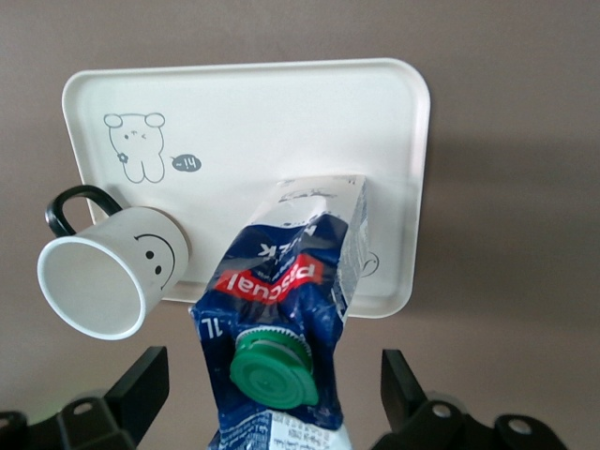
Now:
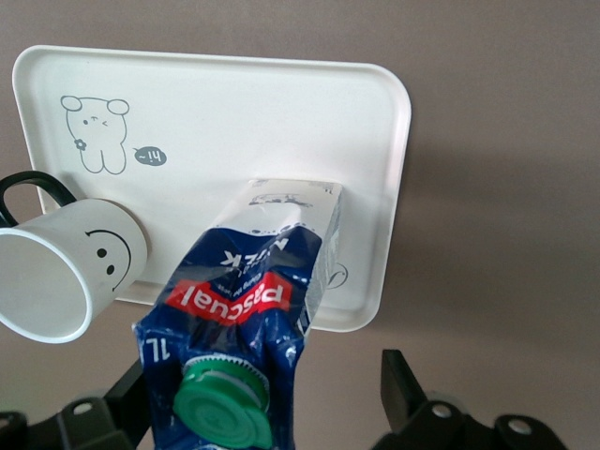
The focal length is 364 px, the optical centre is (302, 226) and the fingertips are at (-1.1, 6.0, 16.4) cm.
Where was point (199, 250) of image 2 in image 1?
[238, 245]
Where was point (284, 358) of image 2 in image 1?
[320, 324]
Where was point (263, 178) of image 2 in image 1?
[290, 178]
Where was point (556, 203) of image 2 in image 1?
[580, 180]
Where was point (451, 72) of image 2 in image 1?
[467, 58]
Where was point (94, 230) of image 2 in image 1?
[141, 234]
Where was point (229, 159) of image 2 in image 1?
[258, 161]
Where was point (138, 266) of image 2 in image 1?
[181, 267]
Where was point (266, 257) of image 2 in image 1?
[298, 243]
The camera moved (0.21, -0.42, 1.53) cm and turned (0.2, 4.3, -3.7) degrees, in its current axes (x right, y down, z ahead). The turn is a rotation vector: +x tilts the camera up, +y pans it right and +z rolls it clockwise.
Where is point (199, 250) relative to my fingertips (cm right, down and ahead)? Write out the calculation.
Same point in image 1: (238, 245)
Lens distortion: small
Without the rotation = (238, 245) rotated by (-0.2, -4.3, 3.7) degrees = (208, 241)
Shift in x = 208 − 199 = 9 px, too small to triangulate
Depth by eye ≈ 17.2 cm
Right of the camera = (x − centre x) × depth ÷ focal length = (199 − 302) × 17.2 ÷ 364 = -4.9 cm
Down from the camera = (y − centre y) × depth ÷ focal length = (250 − 226) × 17.2 ÷ 364 = 1.1 cm
Offset = (right, down, depth) − fingertips = (-4.9, 1.1, 17.2) − (-1.1, 6.0, 16.4) = (-3.8, -4.9, 0.8) cm
Is that point where the fingertips would close? no
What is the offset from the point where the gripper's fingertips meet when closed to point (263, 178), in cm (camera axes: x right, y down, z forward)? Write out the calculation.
Same point in image 1: (290, 178)
Lens distortion: small
Without the rotation = (290, 178) rotated by (-0.2, -4.3, 3.7) degrees = (266, 177)
Shift in x = 266 − 263 = 3 px, too small to triangulate
Depth by eye ≈ 29.2 cm
Right of the camera = (x − centre x) × depth ÷ focal length = (263 − 302) × 29.2 ÷ 364 = -3.1 cm
Down from the camera = (y − centre y) × depth ÷ focal length = (178 − 226) × 29.2 ÷ 364 = -3.9 cm
Offset = (right, down, depth) − fingertips = (-3.1, -3.9, 29.2) − (-1.1, 6.0, 16.4) = (-2.0, -9.9, 12.8) cm
Is that point where the fingertips would close? no
